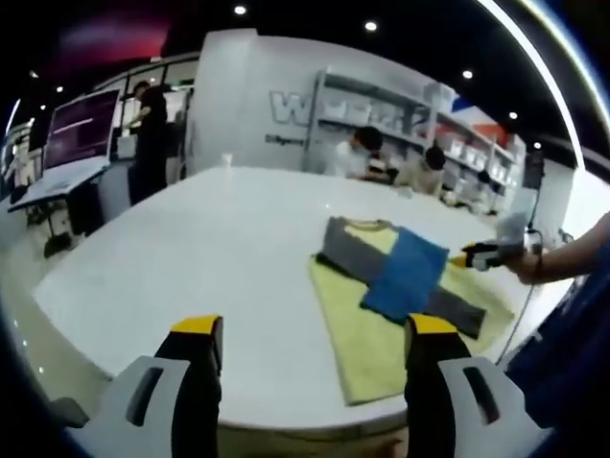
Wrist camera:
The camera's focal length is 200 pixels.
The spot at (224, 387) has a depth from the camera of 126 millimetres.
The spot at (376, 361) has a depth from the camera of 170 millimetres.
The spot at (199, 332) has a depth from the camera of 83 millimetres.
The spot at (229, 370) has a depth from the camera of 145 millimetres.
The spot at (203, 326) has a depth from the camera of 89 millimetres.
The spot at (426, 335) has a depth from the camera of 76 millimetres.
